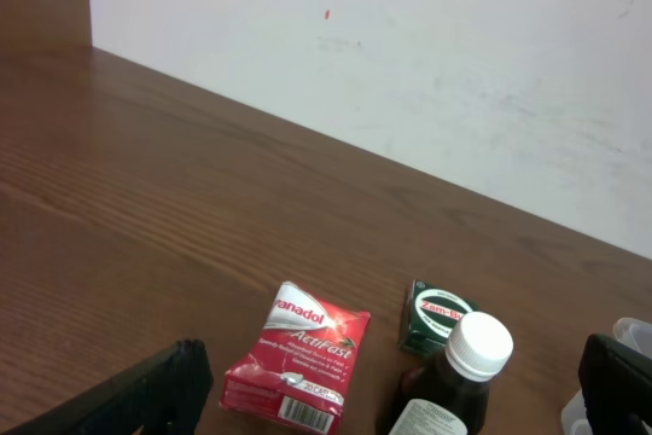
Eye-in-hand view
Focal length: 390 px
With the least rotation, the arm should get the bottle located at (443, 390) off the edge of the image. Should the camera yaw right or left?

left

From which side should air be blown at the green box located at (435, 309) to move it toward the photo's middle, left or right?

right

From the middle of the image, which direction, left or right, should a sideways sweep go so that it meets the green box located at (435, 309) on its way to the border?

right

